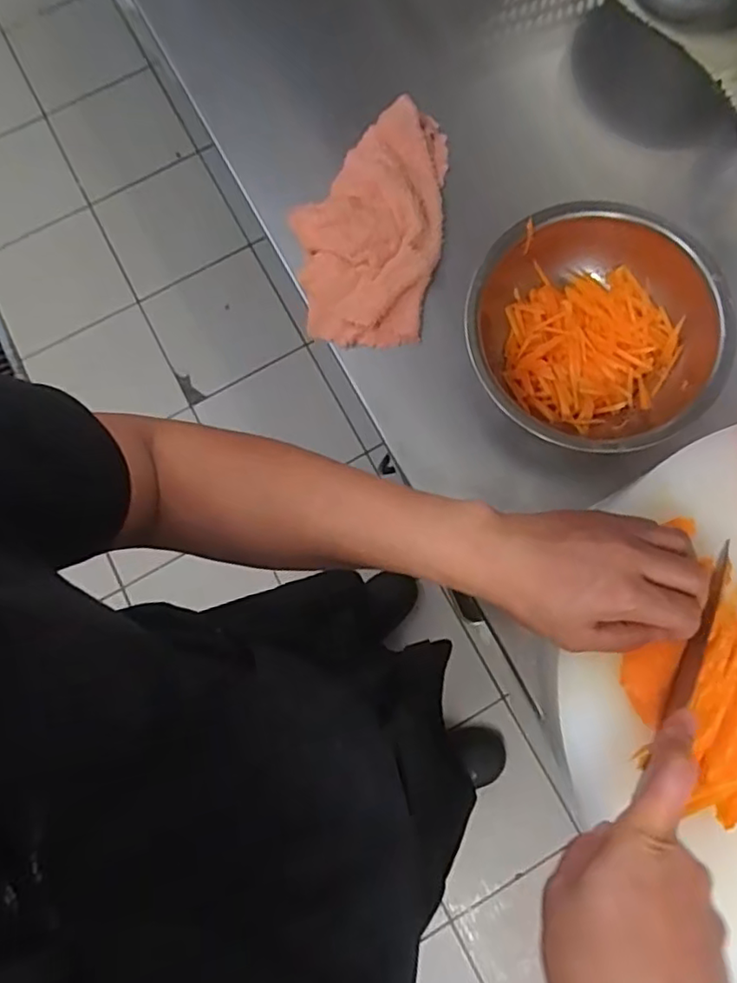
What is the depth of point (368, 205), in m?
0.541
